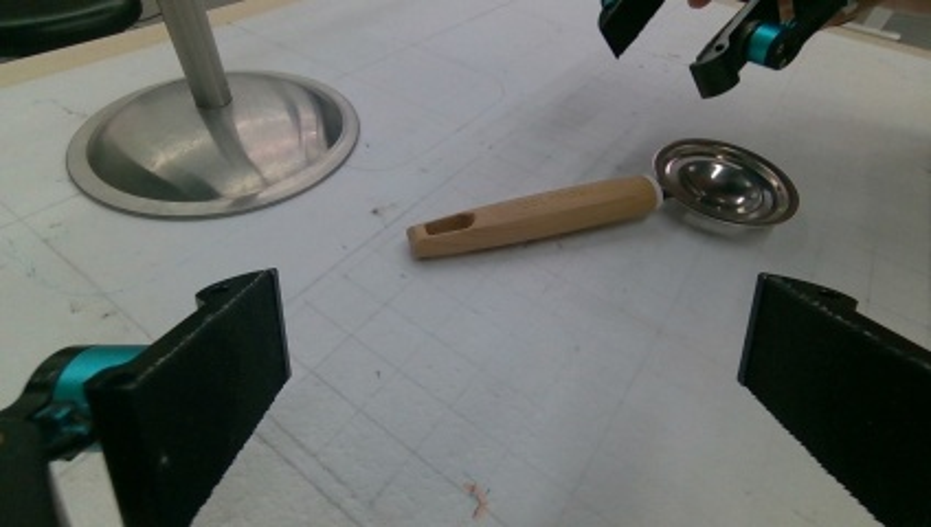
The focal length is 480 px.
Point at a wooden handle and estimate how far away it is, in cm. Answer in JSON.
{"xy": [596, 203], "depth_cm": 22.7}
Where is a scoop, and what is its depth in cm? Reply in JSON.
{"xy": [727, 185], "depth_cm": 26.0}
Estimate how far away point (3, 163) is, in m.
0.24
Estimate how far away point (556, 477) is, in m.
0.15
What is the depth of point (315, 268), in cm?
20.6
